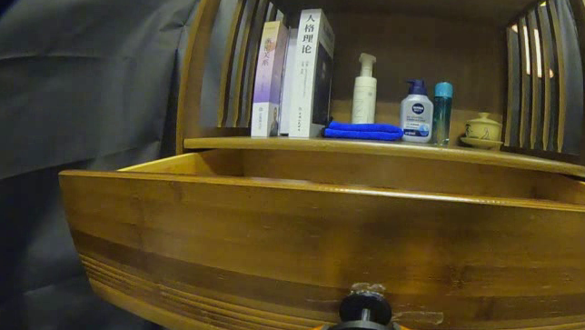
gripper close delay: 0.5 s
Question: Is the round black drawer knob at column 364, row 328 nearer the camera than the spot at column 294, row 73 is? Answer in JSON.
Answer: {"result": true}

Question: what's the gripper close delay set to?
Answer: The gripper close delay is 0.5 s.

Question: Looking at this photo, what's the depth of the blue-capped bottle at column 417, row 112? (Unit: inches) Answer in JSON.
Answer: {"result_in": 20.2}

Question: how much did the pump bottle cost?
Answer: Can't tell the price from the photo.

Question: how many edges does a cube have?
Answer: 12 edges

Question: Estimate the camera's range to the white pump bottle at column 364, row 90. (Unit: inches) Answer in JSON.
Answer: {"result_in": 21.4}

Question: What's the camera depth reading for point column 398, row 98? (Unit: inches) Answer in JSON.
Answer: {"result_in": 24.6}

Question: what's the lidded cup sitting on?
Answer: a small saucer

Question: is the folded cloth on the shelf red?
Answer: No, the folded cloth is bright blue.

